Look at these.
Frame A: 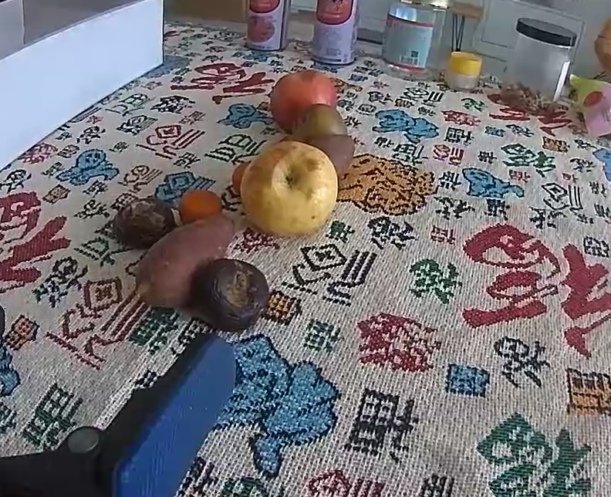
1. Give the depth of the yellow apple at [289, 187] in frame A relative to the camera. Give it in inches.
12.0 inches.
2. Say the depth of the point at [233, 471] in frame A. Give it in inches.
7.9 inches.
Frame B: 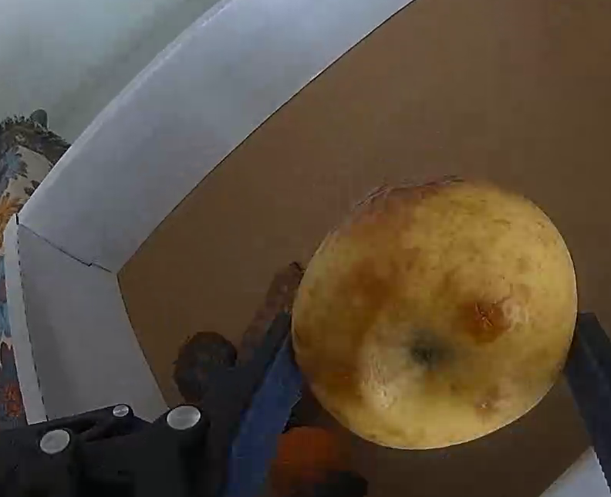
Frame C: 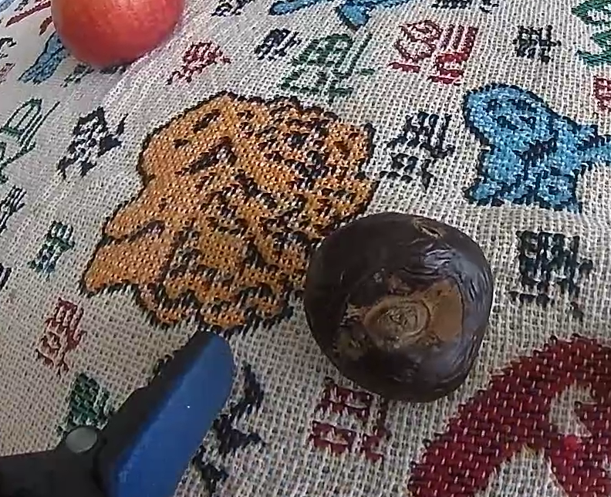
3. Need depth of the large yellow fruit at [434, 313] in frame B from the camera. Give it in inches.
3.8 inches.
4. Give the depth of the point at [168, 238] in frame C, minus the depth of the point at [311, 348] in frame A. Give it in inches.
-4.6 inches.
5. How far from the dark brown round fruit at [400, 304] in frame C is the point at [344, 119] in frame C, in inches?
3.2 inches.
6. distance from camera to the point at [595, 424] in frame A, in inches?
8.2 inches.
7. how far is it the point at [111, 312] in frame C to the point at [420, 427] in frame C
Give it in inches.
3.7 inches.
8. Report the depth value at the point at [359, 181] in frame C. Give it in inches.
5.5 inches.
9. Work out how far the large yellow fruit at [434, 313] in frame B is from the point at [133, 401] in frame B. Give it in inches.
8.9 inches.
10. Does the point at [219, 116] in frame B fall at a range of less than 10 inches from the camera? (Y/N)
N.
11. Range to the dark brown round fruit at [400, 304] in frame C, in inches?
3.7 inches.
